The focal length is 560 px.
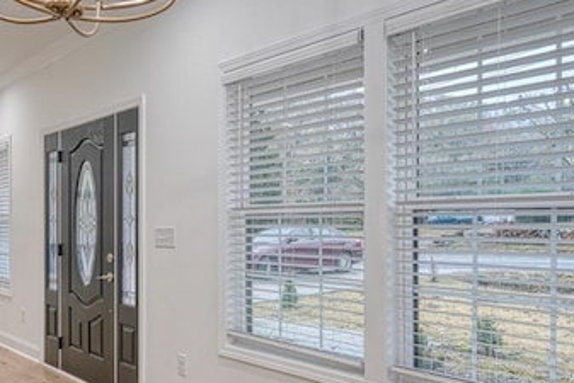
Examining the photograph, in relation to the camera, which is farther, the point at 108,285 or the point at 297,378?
the point at 108,285

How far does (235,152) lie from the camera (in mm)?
3204

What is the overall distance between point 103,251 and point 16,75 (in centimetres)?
248

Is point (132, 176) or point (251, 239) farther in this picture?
point (132, 176)

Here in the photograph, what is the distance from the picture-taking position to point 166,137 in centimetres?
363

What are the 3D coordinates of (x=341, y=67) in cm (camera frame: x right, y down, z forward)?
(24, -57, 275)

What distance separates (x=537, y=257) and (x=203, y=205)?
6.04 ft

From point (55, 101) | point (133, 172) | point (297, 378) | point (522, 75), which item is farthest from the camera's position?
point (55, 101)

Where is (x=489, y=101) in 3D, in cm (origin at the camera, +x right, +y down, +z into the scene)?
(74, -33, 227)

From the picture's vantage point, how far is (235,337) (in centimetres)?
313

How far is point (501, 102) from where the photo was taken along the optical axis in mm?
2240

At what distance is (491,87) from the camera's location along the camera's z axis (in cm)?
227

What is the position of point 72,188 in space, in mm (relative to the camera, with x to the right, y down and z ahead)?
(-1827, -32, 4581)

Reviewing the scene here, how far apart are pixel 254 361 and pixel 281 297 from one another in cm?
38

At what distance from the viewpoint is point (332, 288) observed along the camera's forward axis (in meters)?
2.72

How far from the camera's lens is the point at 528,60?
7.19 feet

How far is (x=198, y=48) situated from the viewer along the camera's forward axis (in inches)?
136

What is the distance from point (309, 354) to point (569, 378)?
115 centimetres

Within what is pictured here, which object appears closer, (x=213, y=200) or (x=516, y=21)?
(x=516, y=21)

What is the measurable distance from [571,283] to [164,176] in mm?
2404

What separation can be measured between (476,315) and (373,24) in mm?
1288

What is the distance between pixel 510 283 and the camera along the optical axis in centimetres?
218

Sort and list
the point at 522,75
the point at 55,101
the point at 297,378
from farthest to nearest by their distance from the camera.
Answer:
the point at 55,101 → the point at 297,378 → the point at 522,75
